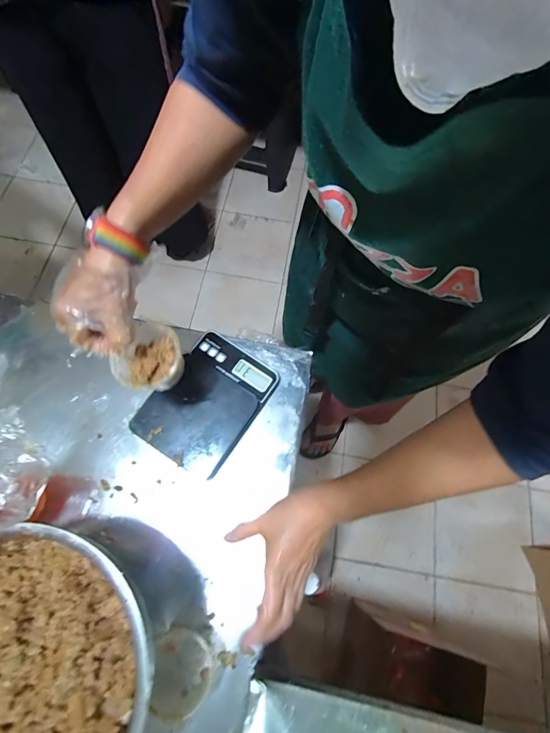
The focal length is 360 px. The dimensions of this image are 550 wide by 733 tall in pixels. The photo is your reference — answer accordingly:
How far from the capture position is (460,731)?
36.6 cm

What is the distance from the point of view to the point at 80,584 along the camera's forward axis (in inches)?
12.82

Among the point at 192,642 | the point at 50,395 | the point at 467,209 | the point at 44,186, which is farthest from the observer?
the point at 44,186

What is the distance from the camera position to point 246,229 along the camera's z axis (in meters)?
1.483

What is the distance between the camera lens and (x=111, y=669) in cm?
30.7

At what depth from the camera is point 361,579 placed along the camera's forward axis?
3.530 feet

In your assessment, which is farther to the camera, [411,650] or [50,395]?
[411,650]

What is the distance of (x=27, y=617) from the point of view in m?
0.326

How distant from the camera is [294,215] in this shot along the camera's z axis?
1.523 meters

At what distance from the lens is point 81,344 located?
368mm

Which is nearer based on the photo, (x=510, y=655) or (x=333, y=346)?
(x=333, y=346)

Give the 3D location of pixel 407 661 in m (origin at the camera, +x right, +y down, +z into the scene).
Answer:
(0.357, 0.795, 0.978)

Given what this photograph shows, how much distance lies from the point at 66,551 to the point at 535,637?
4.234 feet

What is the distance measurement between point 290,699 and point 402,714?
11.7 cm

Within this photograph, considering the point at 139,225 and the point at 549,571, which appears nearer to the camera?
the point at 139,225

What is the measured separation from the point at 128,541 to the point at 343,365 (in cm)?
42.8

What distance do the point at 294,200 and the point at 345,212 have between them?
1.487 m

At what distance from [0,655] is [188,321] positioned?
1.131m

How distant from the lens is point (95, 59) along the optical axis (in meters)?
0.860

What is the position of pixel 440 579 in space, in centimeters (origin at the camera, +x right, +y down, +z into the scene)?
(48.9, 63.0, 107.3)

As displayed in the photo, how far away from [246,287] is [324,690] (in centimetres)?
130.2

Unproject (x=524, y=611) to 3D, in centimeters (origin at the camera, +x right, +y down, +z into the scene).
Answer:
(72.2, 70.8, 105.1)

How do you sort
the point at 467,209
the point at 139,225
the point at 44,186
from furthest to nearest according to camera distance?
the point at 44,186 > the point at 139,225 > the point at 467,209
